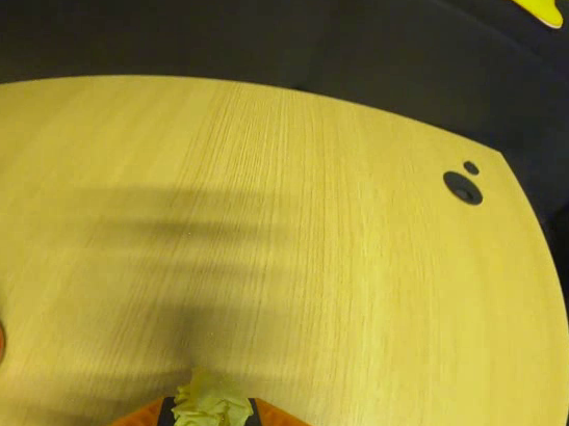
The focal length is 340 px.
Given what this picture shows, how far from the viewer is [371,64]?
1.246ft

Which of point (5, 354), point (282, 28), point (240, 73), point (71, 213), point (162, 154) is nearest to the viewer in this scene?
point (5, 354)

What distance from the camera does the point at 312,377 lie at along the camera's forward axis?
0.586 ft

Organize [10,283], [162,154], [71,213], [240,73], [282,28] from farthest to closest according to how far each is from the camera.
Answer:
[240,73], [282,28], [162,154], [71,213], [10,283]

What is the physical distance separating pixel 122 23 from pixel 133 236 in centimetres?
32.7

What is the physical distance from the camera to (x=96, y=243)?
0.208 metres

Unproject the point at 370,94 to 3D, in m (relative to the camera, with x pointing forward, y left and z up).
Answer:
(0.427, -0.129, 0.189)

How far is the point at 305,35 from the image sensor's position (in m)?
0.350

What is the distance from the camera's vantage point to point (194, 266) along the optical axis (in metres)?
0.213

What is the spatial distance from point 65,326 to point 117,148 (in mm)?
199

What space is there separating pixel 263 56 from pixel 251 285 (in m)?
0.332

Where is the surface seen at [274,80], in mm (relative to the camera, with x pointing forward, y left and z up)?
(422, 3, 206)

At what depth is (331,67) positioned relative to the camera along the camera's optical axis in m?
0.393

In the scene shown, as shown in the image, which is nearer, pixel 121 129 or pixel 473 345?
pixel 473 345

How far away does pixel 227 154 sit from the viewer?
30.3cm

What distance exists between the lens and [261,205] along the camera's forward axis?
0.265m

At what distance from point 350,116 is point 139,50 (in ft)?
0.944

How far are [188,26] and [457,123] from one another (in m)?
0.395

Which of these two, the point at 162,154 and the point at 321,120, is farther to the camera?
the point at 321,120

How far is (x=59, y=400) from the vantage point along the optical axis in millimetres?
128

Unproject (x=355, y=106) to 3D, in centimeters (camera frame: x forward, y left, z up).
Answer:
(43.4, -10.5, 16.8)

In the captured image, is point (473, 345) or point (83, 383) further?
point (473, 345)

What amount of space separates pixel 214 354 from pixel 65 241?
0.145 meters
